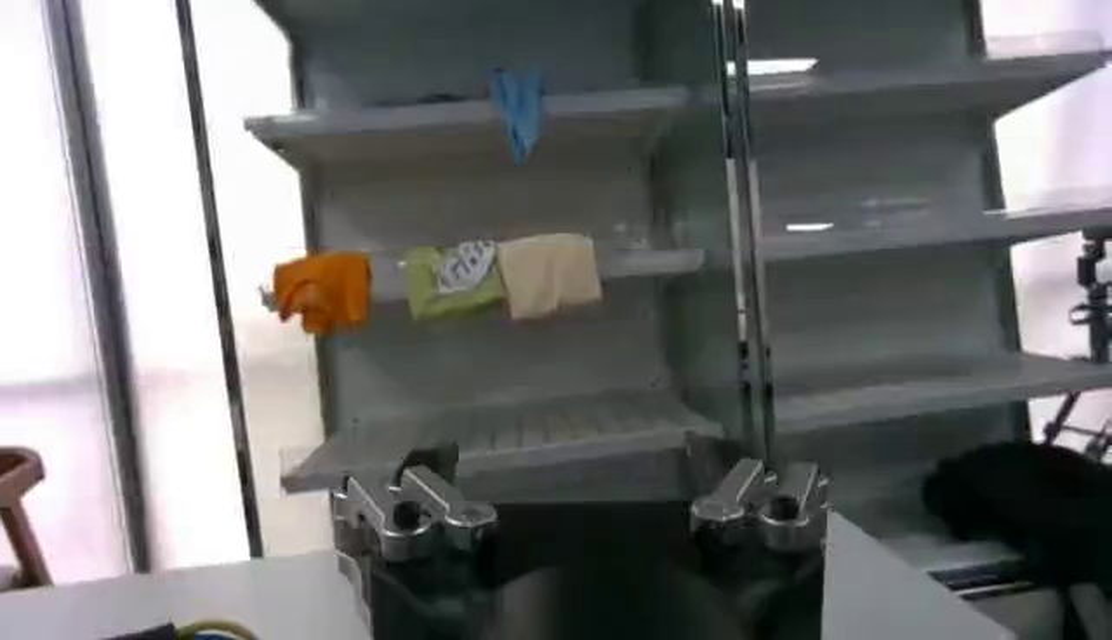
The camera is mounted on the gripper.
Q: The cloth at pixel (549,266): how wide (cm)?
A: 18.9 cm
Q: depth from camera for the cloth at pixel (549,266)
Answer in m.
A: 1.159 m
